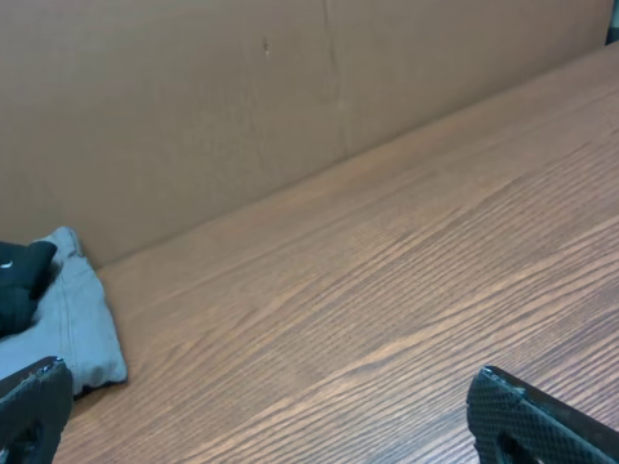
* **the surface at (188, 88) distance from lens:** 53.7 centimeters
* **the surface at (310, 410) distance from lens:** 29.6 centimeters
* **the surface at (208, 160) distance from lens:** 59.0 centimeters
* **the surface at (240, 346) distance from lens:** 37.1 centimeters
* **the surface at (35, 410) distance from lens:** 7.7 centimeters
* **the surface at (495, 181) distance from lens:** 51.1 centimeters
